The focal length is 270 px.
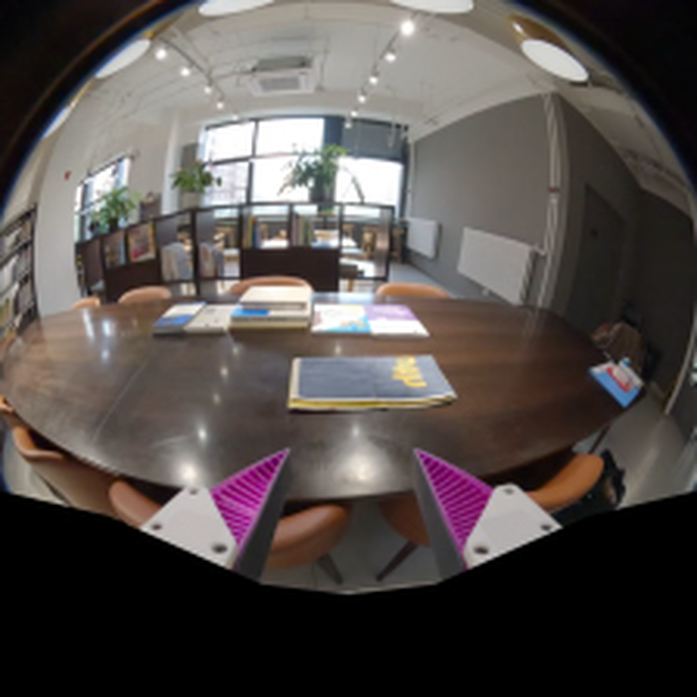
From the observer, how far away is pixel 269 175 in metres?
5.08

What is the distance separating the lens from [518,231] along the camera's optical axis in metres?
2.46

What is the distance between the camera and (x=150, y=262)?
171.8cm

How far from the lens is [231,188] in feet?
16.53

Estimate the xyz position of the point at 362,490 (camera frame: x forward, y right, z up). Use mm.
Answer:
(381, 21, -220)

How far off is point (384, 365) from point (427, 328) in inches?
13.67

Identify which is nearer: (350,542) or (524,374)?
(524,374)

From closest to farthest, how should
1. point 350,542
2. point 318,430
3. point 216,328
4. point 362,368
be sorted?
1. point 318,430
2. point 362,368
3. point 216,328
4. point 350,542

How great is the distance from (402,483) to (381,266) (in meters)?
1.94

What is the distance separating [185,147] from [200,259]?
5392 mm

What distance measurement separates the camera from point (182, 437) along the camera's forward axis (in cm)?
42.9

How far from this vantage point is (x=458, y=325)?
3.244 ft

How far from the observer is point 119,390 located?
504mm

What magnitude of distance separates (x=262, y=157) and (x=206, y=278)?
479.3 cm

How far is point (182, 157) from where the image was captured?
420.2 centimetres

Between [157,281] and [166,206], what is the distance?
14.388ft

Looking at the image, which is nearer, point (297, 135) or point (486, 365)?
point (486, 365)

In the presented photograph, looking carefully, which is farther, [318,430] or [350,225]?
[350,225]

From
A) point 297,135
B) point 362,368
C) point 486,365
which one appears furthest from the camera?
point 297,135

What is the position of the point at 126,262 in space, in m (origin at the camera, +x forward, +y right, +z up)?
(1.651, -1.932, 0.733)

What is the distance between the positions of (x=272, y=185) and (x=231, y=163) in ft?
3.92

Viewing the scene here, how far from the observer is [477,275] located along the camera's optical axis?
3277mm

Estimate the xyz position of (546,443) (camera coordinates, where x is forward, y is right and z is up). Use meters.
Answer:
(0.451, 0.433, -0.210)
